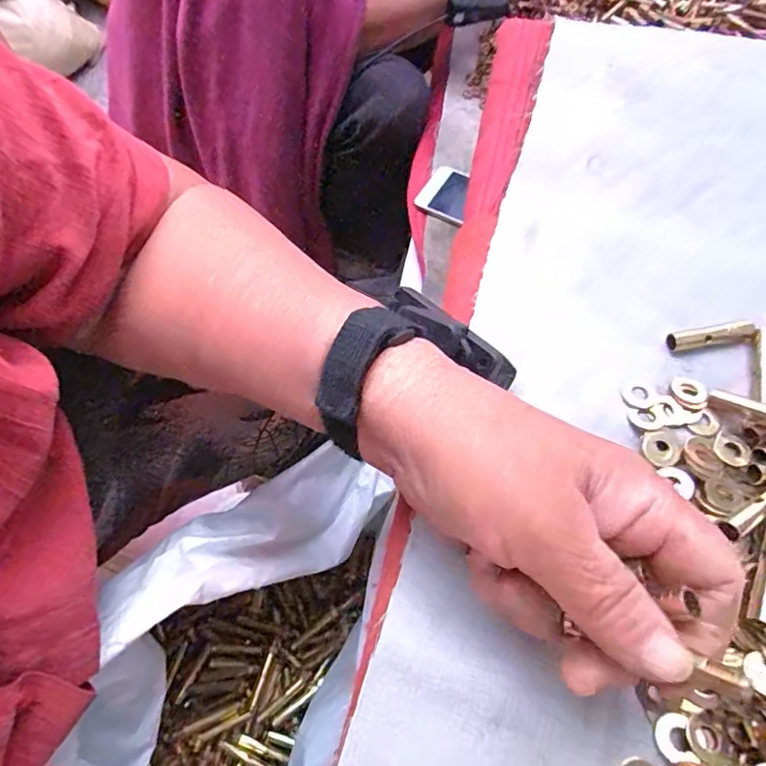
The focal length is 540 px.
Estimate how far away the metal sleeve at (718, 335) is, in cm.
28.0
